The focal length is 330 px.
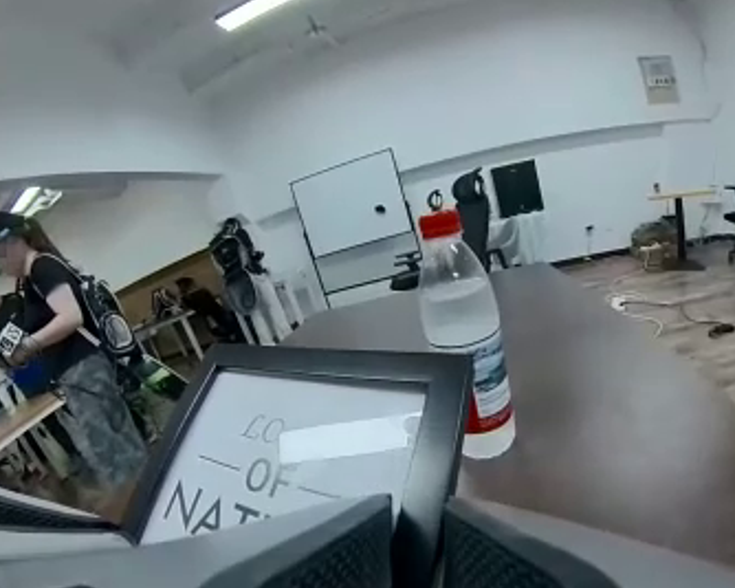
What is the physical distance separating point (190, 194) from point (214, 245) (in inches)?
45.07

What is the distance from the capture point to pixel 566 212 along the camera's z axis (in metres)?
3.305

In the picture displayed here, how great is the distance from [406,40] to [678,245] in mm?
3602

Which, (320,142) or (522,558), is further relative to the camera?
(320,142)

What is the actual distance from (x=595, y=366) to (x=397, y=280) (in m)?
2.547

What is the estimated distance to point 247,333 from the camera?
12.407 ft

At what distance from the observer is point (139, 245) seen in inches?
165.38

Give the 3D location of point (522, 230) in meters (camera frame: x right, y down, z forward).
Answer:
(1.285, -0.565, 2.597)

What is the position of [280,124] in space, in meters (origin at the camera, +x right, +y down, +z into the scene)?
(-1.038, -1.969, 3.746)

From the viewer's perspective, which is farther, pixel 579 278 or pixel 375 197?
pixel 375 197

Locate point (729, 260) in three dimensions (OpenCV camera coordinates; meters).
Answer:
(3.549, -0.468, 2.171)

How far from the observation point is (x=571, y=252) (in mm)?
3409

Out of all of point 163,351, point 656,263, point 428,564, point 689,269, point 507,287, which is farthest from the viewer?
point 163,351

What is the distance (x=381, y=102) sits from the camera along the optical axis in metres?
3.443

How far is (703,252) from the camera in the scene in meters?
2.598

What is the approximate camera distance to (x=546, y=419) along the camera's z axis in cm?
29.9

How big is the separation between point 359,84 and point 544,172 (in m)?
2.233

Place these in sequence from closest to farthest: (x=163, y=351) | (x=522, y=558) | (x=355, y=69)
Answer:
1. (x=522, y=558)
2. (x=355, y=69)
3. (x=163, y=351)

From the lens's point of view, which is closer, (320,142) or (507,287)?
(507,287)

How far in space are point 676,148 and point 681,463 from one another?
454.6 centimetres

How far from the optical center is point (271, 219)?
13.380 ft

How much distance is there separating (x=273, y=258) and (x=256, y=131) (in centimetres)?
154.9

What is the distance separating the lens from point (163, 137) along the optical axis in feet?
10.150
